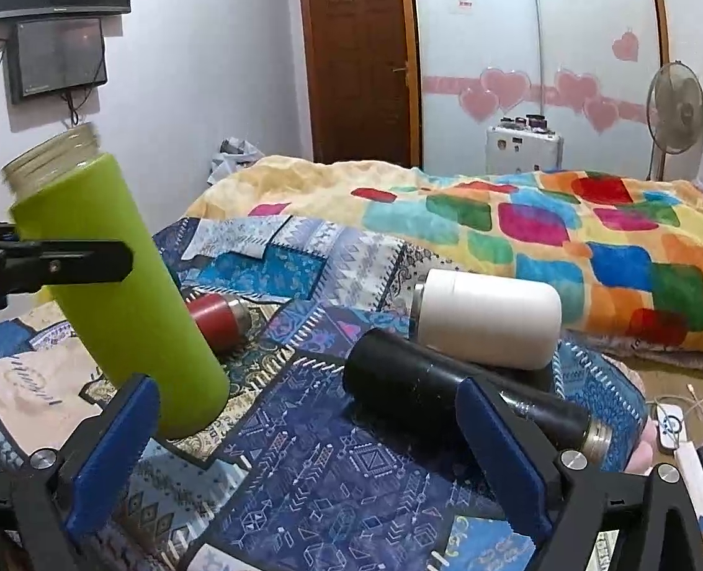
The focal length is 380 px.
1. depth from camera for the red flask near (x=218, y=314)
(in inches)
Somewhere near 14.1in.
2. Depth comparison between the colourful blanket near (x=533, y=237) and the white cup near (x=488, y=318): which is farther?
The colourful blanket is further.
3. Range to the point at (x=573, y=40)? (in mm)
1475mm, roughly.
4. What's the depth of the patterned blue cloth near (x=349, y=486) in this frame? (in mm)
Roughly 241mm.
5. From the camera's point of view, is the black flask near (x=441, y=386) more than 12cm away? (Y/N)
Y
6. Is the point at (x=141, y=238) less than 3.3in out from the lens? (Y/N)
N
